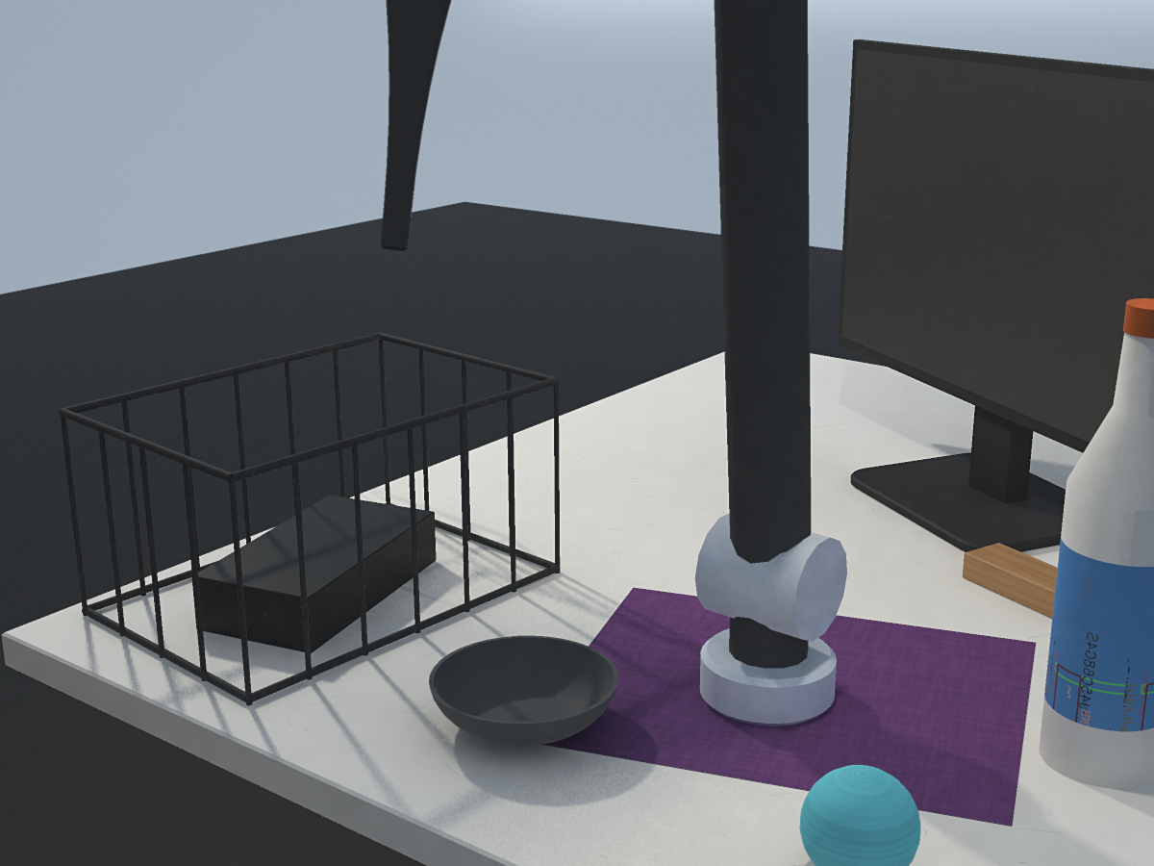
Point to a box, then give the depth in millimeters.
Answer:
[323,573], 1153 millimeters

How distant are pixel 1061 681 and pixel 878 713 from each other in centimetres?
13.6

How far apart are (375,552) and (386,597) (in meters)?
0.04

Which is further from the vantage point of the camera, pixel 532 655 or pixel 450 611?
pixel 450 611

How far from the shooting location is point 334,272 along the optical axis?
570.5 centimetres

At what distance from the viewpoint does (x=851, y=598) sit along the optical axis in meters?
1.22

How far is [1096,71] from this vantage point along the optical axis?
1198mm

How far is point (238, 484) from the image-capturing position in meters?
3.48

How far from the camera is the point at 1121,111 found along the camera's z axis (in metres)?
1.18

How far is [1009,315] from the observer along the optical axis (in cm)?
133.5

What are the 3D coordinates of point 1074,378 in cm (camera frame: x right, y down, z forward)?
(41.8, -4.6, 126.5)

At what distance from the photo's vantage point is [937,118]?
1.40 metres

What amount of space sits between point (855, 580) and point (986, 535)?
14.7 cm

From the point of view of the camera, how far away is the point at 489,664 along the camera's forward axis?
3.485ft

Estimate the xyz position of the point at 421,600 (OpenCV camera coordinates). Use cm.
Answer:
(-12.5, 13.5, 121.4)

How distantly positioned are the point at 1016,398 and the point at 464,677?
588 mm

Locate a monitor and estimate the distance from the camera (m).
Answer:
[994,264], 1.346 m

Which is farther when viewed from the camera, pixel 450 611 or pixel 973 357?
pixel 973 357
